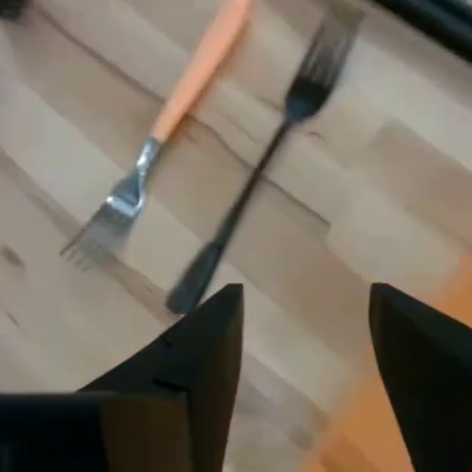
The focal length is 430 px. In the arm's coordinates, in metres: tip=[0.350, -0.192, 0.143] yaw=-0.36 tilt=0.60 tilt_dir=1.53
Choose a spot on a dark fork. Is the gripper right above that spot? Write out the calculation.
Dark fork: at (320, 71)
Where the gripper would land: (346, 314)
Offset right in the picture ≈ -0.011 m
Offset up in the picture ≈ 0.151 m
Picture right, in the arm's axes = (cos(yaw), sin(yaw)) = (cos(-0.36), sin(-0.36)) = (0.936, -0.352)
Picture up, in the arm's axes = (-sin(yaw), cos(yaw)) = (0.352, 0.936)
Move = offset right × picture right + offset up × picture up = -0.011 × (0.936, -0.352) + 0.151 × (0.352, 0.936) = (0.043, 0.145) m
Target = tip + move = (0.350, -0.192) + (0.043, 0.145) = (0.393, -0.047) m
Length of the move = √(0.043² + 0.145²) = 0.151 m
Lined up (within 0.02 m)? 0.151 ≥ 0.02, so no
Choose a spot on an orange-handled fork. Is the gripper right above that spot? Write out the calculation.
Orange-handled fork: at (108, 227)
Where the gripper would land: (346, 314)
Offset right in the picture ≈ -0.150 m
Offset up in the picture ≈ 0.056 m
Picture right, in the arm's axes = (cos(yaw), sin(yaw)) = (cos(-0.36), sin(-0.36)) = (0.936, -0.352)
Picture up, in the arm's axes = (-sin(yaw), cos(yaw)) = (0.352, 0.936)
Move = offset right × picture right + offset up × picture up = -0.150 × (0.936, -0.352) + 0.056 × (0.352, 0.936) = (-0.121, 0.105) m
Target = tip + move = (0.350, -0.192) + (-0.121, 0.105) = (0.229, -0.087) m
Length of the move = √((-0.121)² + 0.105²) = 0.160 m
Lined up (within 0.02 m)? 0.160 ≥ 0.02, so no
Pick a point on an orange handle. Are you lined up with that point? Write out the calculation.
Orange handle: at (223, 32)
Where the gripper would land: (346, 314)
Offset right in the picture ≈ -0.071 m
Offset up in the picture ≈ 0.178 m
Picture right, in the arm's axes = (cos(yaw), sin(yaw)) = (cos(-0.36), sin(-0.36)) = (0.936, -0.352)
Picture up, in the arm's axes = (-sin(yaw), cos(yaw)) = (0.352, 0.936)
Move = offset right × picture right + offset up × picture up = -0.071 × (0.936, -0.352) + 0.178 × (0.352, 0.936) = (-0.004, 0.192) m
Target = tip + move = (0.350, -0.192) + (-0.004, 0.192) = (0.346, 0.000) m
Length of the move = √((-0.004)² + 0.192²) = 0.192 m
Lined up (within 0.02 m)? 0.192 ≥ 0.02, so no
